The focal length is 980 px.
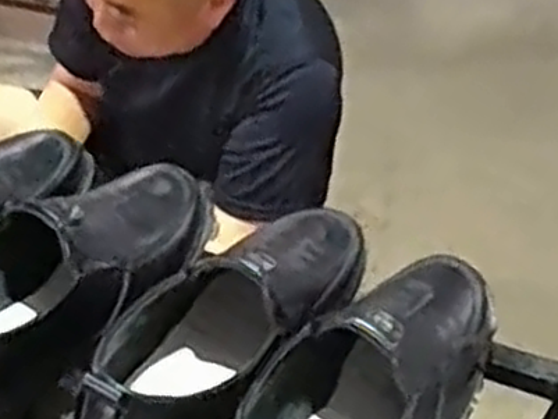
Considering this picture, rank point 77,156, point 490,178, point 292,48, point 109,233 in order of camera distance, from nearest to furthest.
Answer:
point 109,233 < point 77,156 < point 292,48 < point 490,178

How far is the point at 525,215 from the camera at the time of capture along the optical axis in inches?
90.79

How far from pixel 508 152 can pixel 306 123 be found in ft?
4.20

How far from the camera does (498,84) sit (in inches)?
107.97

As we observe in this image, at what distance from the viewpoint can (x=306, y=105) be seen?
1.30 meters

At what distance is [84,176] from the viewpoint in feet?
2.33

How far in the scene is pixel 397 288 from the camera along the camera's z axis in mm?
635

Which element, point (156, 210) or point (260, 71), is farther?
point (260, 71)

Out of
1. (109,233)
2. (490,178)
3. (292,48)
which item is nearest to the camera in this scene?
(109,233)

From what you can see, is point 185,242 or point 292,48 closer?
point 185,242

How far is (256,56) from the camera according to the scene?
4.275 ft

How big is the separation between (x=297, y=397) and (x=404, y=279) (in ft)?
0.36

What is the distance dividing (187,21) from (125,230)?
1.908ft

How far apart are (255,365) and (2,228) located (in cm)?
19.1

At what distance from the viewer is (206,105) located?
1.38m

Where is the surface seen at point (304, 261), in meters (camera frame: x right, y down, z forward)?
(0.016, 0.034, 0.637)

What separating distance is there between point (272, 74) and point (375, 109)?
1.30 m

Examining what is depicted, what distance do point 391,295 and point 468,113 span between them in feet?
6.62

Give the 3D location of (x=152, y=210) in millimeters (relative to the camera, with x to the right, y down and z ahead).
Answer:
(-86, 1, 661)

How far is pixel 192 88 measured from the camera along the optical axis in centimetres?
138.7

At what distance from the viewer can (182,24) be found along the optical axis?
1163mm

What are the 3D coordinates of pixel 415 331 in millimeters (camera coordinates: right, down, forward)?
(88, 80, 633)

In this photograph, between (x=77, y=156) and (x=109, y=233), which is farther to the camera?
(x=77, y=156)
